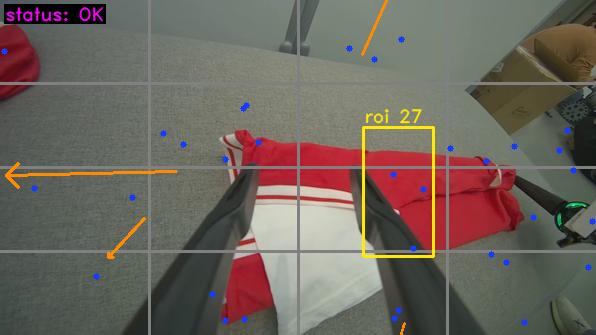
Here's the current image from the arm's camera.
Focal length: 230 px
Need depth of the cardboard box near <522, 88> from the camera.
Roughly 34.3 in.
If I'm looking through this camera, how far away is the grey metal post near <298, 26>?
Depth: 23.0 in.
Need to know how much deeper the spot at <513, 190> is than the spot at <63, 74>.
It's 5.8 in farther away.
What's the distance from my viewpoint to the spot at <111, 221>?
I'd say 6.3 in.
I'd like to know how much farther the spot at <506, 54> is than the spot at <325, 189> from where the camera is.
About 25.3 in further away.
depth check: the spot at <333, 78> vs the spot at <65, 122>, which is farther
The spot at <333, 78> is more distant.
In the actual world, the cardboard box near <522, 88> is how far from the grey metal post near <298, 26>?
I get 37.6 in.
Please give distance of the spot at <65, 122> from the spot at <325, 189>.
approx 9.4 in
